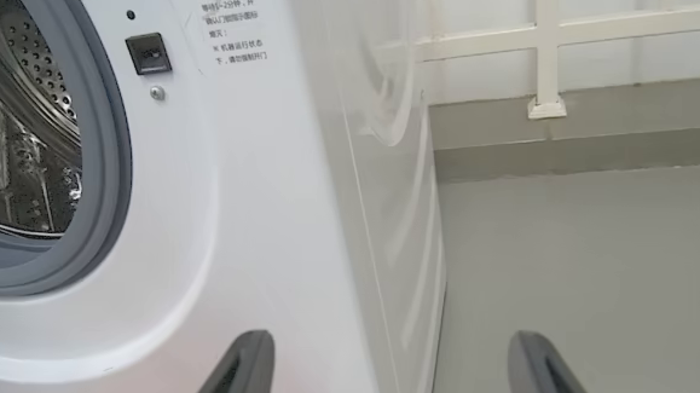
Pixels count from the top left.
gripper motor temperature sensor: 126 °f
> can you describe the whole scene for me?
a white front-loading washing machine stands on the left with its drum showing and some chinese text printed on its front. to the right there's a plain grey floor with a white railing along the back. two dark gripper fingers poke in from the bottom edge.
> Which is the far one, the white railing at pixel [687, 12] or the spot at pixel [244, 47]?
the white railing at pixel [687, 12]
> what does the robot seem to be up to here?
probably a laundry task
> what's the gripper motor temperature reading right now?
the gripper motor is reading 126 °f.
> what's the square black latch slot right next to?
the round door opening
